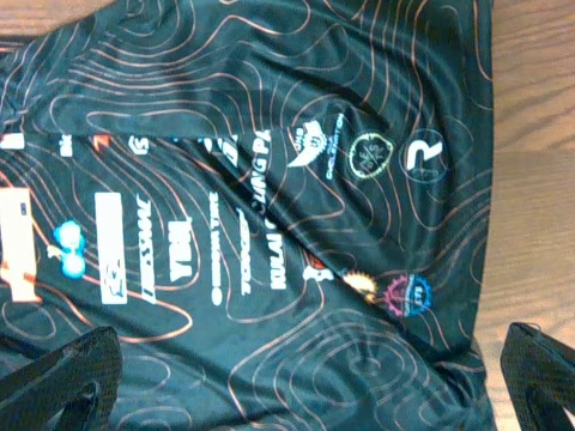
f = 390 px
lens-to-surface at x=284, y=72 distance: 12.4 inches
the surface at x=229, y=289 depth: 13.6 inches
depth reading for the surface at x=427, y=99: 12.6 inches
depth at the surface at x=368, y=235: 13.4 inches
sensor-to-surface at x=465, y=35 distance: 12.3 inches
dist the surface at x=427, y=99 to the surface at x=316, y=102: 3.7 inches
the surface at x=377, y=371 distance from viewpoint: 14.0 inches
